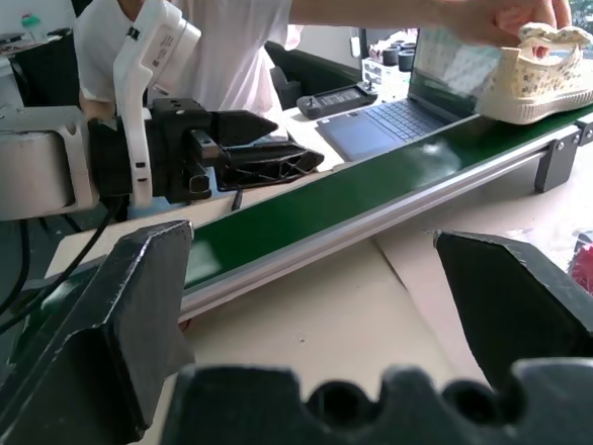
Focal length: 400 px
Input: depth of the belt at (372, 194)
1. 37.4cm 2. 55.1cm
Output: 1.
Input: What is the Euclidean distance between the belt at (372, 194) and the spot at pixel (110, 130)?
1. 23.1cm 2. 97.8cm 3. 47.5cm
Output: 1.
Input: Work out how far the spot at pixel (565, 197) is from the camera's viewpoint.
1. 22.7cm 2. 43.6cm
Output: 2.
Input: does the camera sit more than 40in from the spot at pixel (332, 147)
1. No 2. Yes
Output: 1.
